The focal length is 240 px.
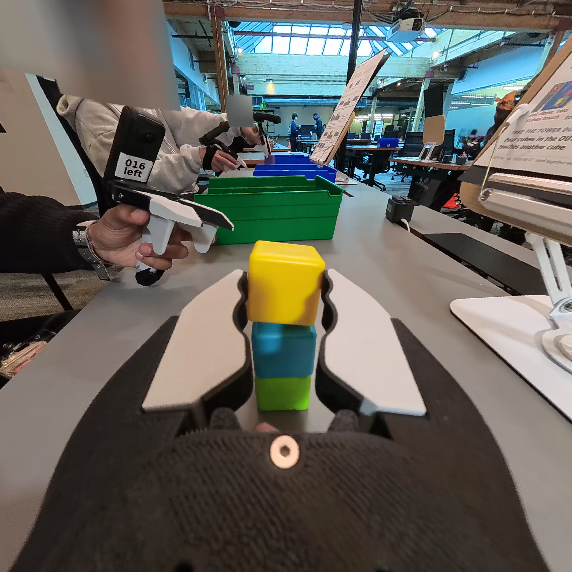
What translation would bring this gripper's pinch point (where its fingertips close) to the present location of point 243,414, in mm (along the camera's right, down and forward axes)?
(-33, 109, 46)

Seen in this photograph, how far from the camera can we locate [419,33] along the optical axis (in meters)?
4.471

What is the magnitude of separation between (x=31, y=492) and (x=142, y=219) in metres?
0.228

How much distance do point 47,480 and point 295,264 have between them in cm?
21.1

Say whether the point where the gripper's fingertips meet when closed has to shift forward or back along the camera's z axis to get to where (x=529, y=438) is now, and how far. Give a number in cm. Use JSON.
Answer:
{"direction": "forward", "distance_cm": 3.0}

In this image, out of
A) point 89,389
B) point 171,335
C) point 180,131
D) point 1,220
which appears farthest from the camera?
point 180,131

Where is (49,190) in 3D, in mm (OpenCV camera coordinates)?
(-3144, -1268, 3196)

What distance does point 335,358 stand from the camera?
0.077 m

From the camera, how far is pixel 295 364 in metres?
0.164

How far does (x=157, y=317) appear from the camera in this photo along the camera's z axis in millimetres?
296

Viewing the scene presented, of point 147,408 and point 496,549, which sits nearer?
point 496,549

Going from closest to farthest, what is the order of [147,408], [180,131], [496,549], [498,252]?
1. [496,549]
2. [147,408]
3. [498,252]
4. [180,131]

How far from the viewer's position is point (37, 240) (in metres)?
0.313

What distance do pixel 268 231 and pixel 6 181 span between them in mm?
4413

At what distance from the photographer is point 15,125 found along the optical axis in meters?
2.780

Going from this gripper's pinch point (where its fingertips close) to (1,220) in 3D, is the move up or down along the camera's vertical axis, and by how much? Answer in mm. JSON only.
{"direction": "up", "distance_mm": 75}

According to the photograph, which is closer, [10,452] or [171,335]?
[171,335]

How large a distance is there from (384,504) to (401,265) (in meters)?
0.422

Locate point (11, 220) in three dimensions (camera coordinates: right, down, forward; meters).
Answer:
(-0.348, -0.083, 0.304)

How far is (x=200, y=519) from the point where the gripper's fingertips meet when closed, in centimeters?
11.5

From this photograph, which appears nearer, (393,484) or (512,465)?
(393,484)

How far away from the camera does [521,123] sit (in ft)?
0.760

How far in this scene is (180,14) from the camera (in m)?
4.228

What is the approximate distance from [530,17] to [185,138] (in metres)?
7.969

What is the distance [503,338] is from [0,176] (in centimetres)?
480.1

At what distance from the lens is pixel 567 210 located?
6.67 inches

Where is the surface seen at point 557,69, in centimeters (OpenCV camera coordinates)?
(25.4, -20.2, 22.5)
